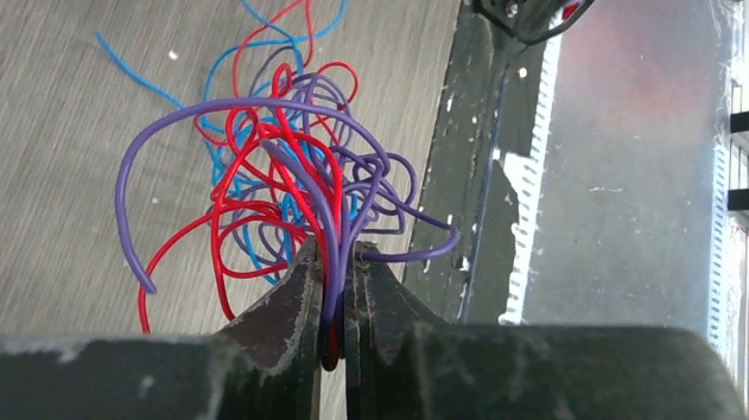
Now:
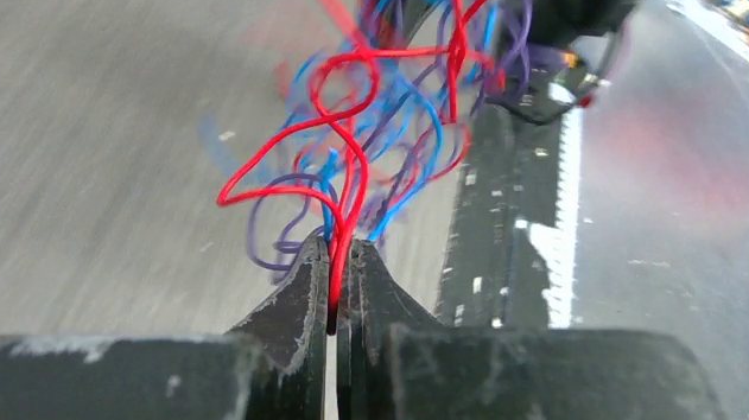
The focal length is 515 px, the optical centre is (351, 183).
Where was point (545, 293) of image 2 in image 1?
[513, 227]
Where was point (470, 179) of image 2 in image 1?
[449, 105]
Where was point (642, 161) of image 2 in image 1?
[613, 81]
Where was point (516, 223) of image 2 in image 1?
[492, 154]
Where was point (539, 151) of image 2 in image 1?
[522, 71]
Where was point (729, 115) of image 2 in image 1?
[695, 29]
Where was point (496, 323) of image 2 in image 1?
[465, 261]
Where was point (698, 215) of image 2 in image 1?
[653, 137]
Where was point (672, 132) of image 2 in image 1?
[644, 47]
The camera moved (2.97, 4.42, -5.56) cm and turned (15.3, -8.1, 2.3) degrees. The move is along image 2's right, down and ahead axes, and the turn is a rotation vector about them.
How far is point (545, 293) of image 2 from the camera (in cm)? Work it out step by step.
Same point in image 1: (513, 227)
Lens distortion: small
Corrected for the turn = (513, 227) rotated by (-15.3, 8.1, -2.3) degrees = (616, 371)
Shift in y = 371 - 293 = 78 px
Pixels from centre = 371 - 183 = 188 px
Depth = (focal length * move down - pixels from centre * move ahead) / shift = (515 * 4.42 - 188 * (-5.56)) / 78 = (2276.3 - (-1045.28)) / 78 = 3321.58 / 78 = 42.6 cm
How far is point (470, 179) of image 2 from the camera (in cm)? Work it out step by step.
Same point in image 1: (449, 105)
Lens distortion: small
Corrected for the turn = (449, 105) rotated by (-15.3, 8.1, -2.3) degrees = (526, 238)
Shift in y = 238 - 179 = 59 px
Pixels from centre = 238 - 183 = 55 px
Depth = (focal length * move down - pixels from centre * move ahead) / shift = (515 * 4.42 - 55 * (-5.56)) / 59 = (2276.3 - (-305.8)) / 59 = 2582.1 / 59 = 43.8 cm
